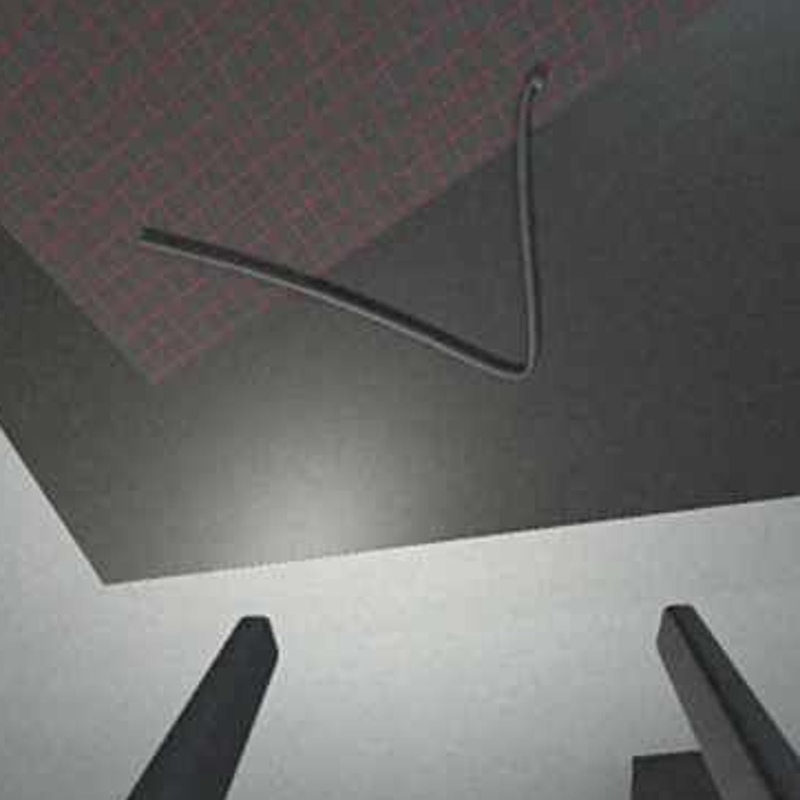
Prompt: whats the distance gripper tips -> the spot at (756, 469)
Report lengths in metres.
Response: Approximately 0.375 metres.

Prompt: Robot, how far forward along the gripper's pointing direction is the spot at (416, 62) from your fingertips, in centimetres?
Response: It's 26.4 centimetres.

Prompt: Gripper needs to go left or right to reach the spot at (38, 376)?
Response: Left for the spot at (38, 376).

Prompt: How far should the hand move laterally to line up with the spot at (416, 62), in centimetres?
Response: Around 2.4 centimetres to the left.

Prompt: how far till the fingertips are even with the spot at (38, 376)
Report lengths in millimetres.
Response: 265 millimetres or so.

